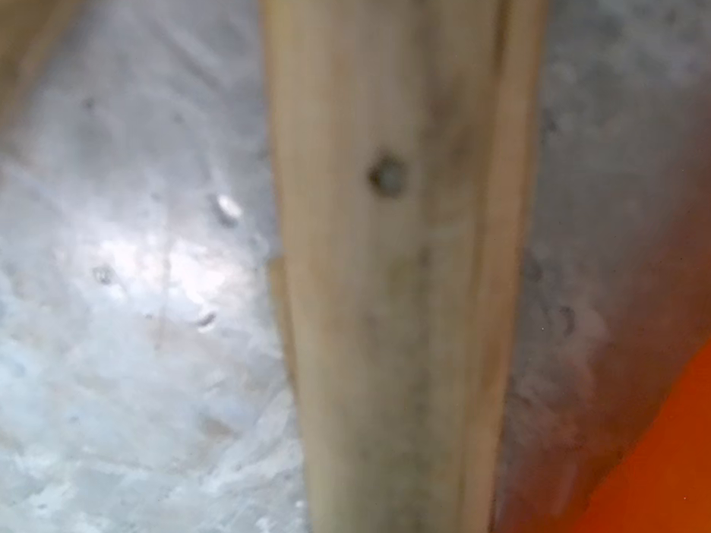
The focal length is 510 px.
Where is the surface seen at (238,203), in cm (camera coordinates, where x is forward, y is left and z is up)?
(5.9, 1.3, 0.7)

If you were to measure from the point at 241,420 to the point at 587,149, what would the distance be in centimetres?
5.8

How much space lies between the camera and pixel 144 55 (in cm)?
5.2

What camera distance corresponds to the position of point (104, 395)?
76 millimetres

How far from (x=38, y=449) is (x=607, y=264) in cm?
8.7

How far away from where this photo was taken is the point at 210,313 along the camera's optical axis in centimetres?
6.7

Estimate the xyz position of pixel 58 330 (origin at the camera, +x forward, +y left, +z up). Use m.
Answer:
(0.070, 0.039, -0.008)

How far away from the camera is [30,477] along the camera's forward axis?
0.283 ft

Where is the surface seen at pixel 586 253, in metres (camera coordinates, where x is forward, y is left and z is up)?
(0.059, -0.028, 0.001)

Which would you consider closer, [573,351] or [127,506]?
[573,351]

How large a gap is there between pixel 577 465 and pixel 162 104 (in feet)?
0.242

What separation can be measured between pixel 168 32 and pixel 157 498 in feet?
0.228

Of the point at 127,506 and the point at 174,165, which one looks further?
the point at 127,506

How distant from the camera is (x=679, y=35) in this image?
0.047 meters

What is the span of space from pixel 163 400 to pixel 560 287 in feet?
0.187

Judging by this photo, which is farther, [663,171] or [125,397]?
[125,397]

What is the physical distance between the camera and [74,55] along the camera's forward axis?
5.2 centimetres

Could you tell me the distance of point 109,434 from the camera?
80mm

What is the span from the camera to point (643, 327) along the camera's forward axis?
0.063m

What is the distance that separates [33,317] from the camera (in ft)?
0.227
